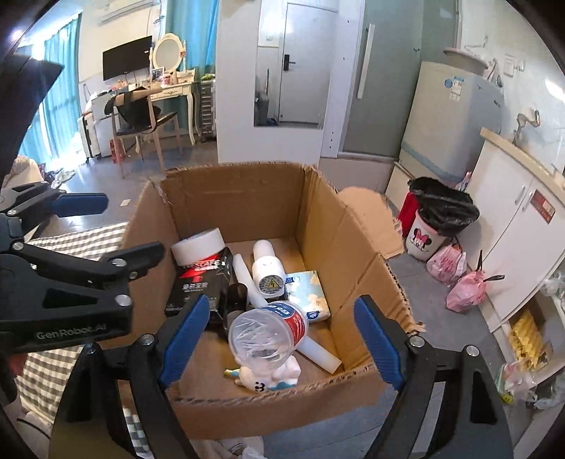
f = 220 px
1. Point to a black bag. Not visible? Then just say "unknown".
column 438, row 219
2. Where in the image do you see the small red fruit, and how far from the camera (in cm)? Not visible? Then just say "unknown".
unknown
